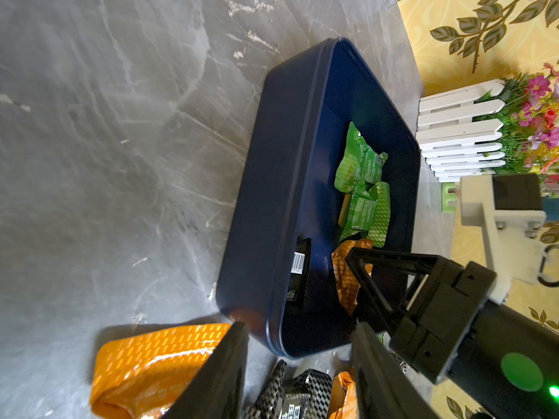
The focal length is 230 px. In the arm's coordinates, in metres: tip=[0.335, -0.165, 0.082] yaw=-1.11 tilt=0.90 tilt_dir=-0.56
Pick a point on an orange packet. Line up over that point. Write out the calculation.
Orange packet: pixel (146, 367)
Spot straight below the gripper: (205, 284)
Error right in the picture ≈ -0.035 m
Error up in the picture ≈ -0.032 m
Picture right, in the arm's axes = (cos(yaw), sin(yaw)) = (cos(-1.11), sin(-1.11)) = (0.445, -0.896)
Picture up, in the arm's axes = (-sin(yaw), cos(yaw)) = (0.896, 0.445)
Move = error right × picture right + error up × picture up = -0.035 × (0.445, -0.896) + (-0.032) × (0.896, 0.445) = (-0.044, 0.017) m
Goal = tip + move = (0.335, -0.165) + (-0.044, 0.017) = (0.291, -0.148) m
Distance to move = √((-0.044)² + 0.017²) = 0.047 m
Lined up before the move (within 0.02 m)? 0.047 ≥ 0.02, so no
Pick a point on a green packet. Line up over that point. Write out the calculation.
Green packet: pixel (361, 166)
Spot straight below the gripper: (205, 284)
Error right in the picture ≈ 0.171 m
Error up in the picture ≈ 0.081 m
Picture right, in the arm's axes = (cos(yaw), sin(yaw)) = (cos(-1.11), sin(-1.11)) = (0.445, -0.896)
Picture up, in the arm's axes = (-sin(yaw), cos(yaw)) = (0.896, 0.445)
Move = error right × picture right + error up × picture up = 0.171 × (0.445, -0.896) + 0.081 × (0.896, 0.445) = (0.149, -0.117) m
Goal = tip + move = (0.335, -0.165) + (0.149, -0.117) = (0.484, -0.282) m
Distance to move = √(0.149² + (-0.117)²) = 0.189 m
Lined up before the move (within 0.02 m)? 0.189 ≥ 0.02, so no
